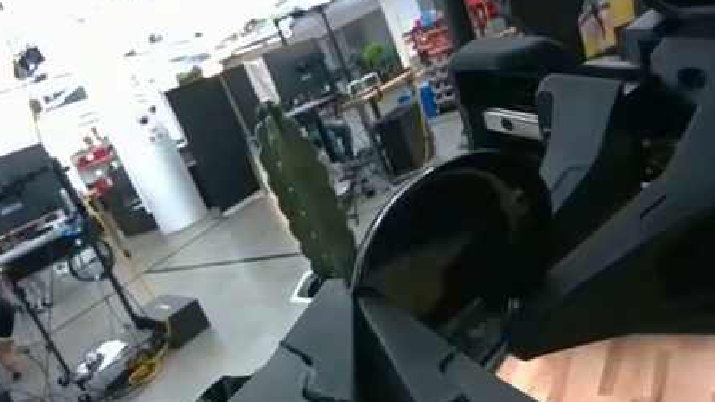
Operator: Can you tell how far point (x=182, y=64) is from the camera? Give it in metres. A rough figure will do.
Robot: 5.01 metres.
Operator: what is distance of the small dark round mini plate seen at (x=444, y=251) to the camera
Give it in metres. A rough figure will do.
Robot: 0.12 metres.
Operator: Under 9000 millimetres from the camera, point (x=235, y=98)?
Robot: Yes.
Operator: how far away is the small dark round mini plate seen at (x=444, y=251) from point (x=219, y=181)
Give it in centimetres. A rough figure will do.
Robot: 521 centimetres.
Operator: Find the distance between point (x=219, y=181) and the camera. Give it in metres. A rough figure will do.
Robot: 5.13 metres.
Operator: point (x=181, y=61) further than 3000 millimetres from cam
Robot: Yes.
